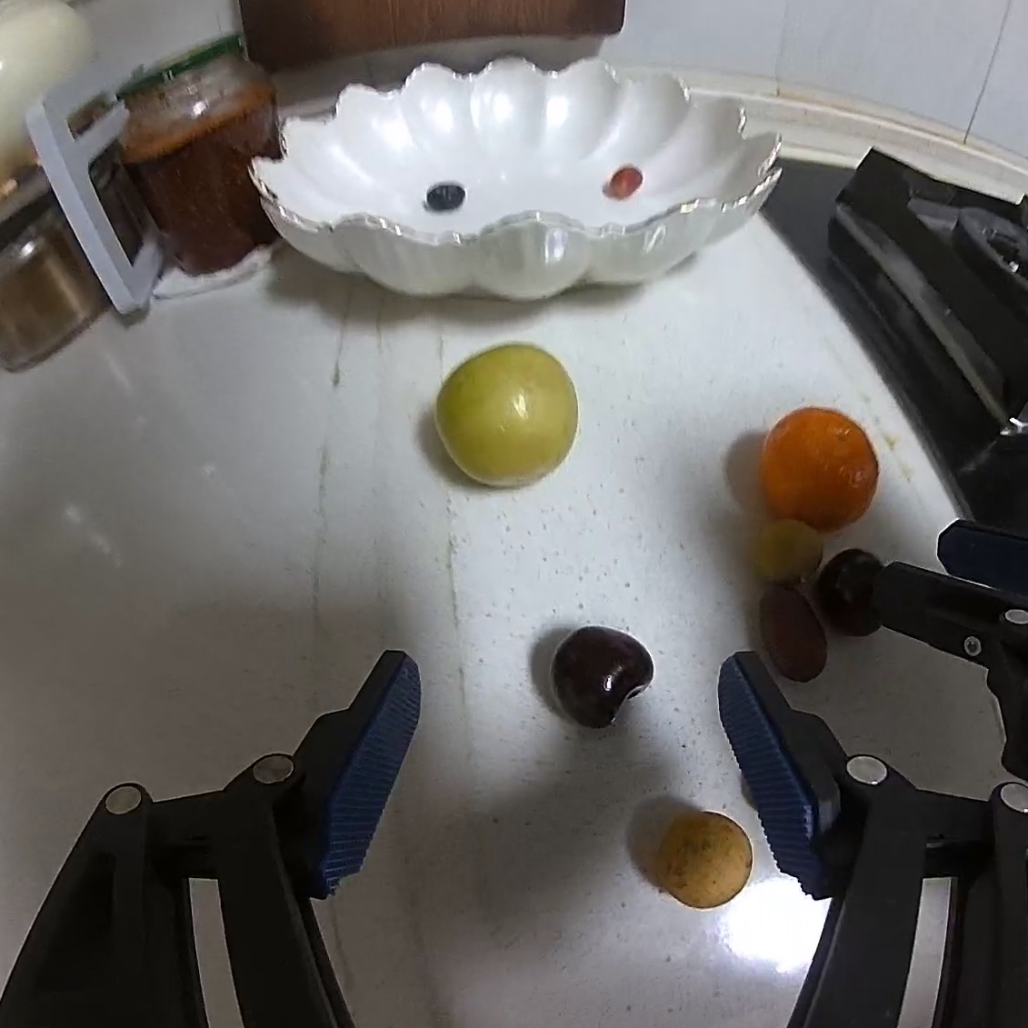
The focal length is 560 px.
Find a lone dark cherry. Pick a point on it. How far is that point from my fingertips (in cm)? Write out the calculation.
Where the fingertips would meet: at (567, 661), depth ≈ 13.1 cm
Lone dark cherry: at (602, 675), depth ≈ 14.6 cm
Forward = object depth − fingertip depth = 14.6 − 13.1 = 1.5 cm
Right of the fingertips ≈ 0.9 cm
Down from the fingertips ≈ 0.8 cm
Distance = √(forward² + right² + down²) = √(1.5² + 0.9² + 0.8²) = 1.9 cm
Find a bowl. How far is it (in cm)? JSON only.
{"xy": [521, 262], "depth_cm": 19.2}
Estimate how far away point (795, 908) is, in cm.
12.6
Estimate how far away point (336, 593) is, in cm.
17.8
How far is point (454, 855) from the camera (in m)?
0.137
